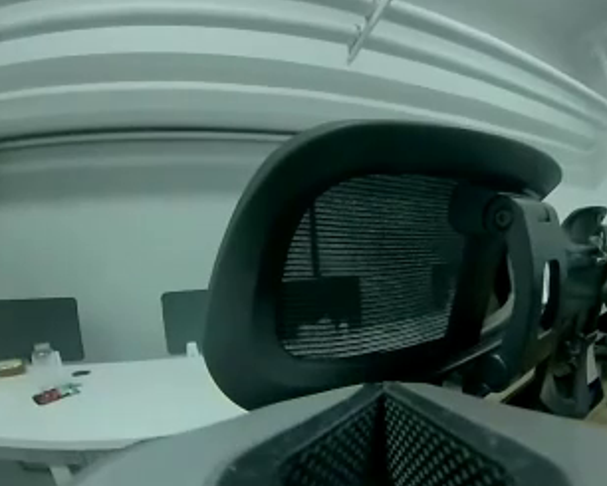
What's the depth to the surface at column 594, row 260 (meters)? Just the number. 0.75
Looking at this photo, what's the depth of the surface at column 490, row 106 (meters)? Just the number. 1.52
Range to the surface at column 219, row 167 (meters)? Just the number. 1.48
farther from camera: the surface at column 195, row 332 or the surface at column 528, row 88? surface at column 528, row 88
